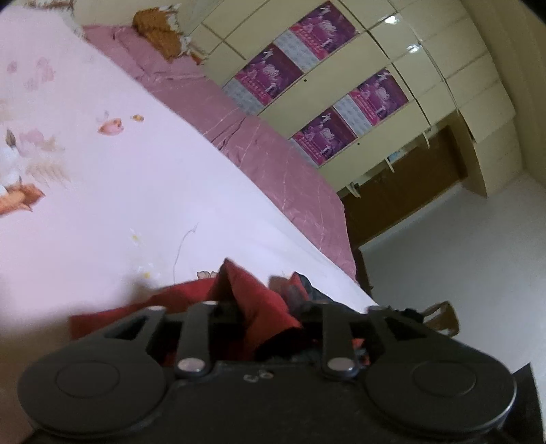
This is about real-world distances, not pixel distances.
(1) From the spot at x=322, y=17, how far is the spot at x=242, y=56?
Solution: 72.0 centimetres
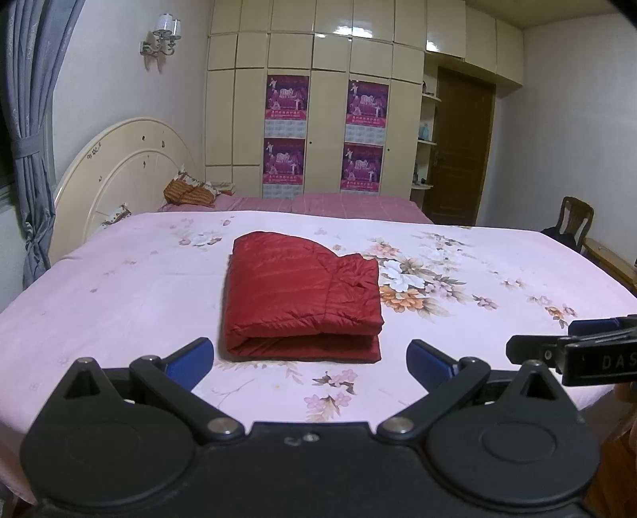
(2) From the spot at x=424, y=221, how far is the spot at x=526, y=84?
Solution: 226.6 centimetres
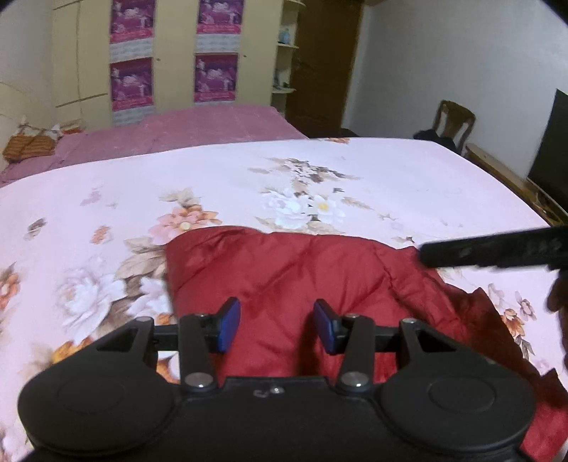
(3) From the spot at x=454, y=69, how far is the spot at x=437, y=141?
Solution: 72.6 centimetres
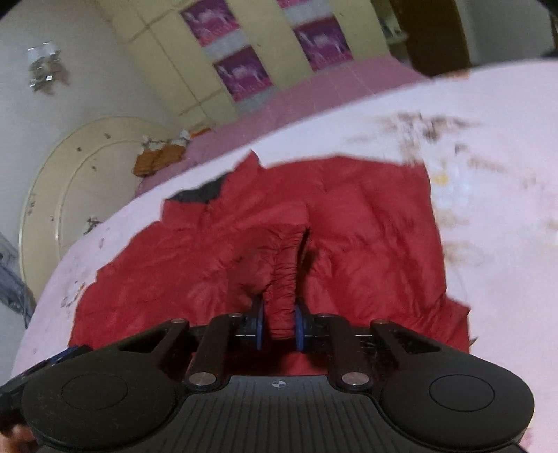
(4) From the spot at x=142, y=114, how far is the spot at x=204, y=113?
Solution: 59.3 centimetres
